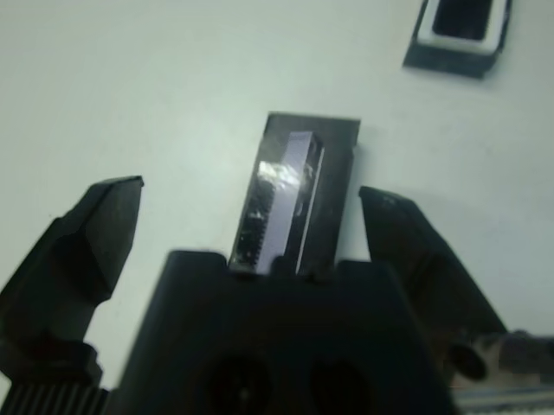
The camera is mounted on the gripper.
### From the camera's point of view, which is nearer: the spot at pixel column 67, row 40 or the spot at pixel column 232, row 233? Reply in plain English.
Closer: the spot at pixel column 232, row 233

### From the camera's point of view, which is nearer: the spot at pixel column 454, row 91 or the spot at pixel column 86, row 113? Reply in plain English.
Closer: the spot at pixel column 454, row 91

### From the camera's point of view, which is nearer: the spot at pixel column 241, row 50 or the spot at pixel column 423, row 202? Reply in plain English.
Closer: the spot at pixel column 423, row 202

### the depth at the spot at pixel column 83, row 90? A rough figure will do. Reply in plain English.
Maybe 24 centimeters.

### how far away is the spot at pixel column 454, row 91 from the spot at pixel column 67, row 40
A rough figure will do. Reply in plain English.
roughly 36 centimeters

